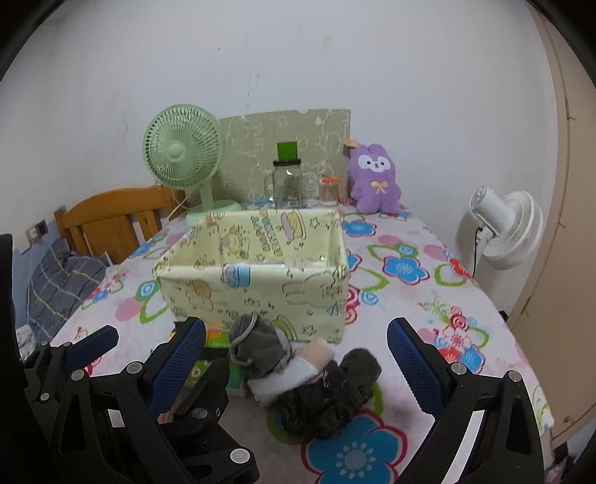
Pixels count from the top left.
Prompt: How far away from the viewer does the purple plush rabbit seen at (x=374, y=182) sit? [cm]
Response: 54

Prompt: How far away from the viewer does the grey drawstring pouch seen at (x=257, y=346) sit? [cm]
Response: 18

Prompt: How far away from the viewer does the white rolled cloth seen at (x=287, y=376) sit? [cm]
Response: 18

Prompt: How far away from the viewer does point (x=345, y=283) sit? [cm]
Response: 19

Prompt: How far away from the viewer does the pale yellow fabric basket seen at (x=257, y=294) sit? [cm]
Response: 20

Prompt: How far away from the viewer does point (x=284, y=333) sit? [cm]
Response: 23

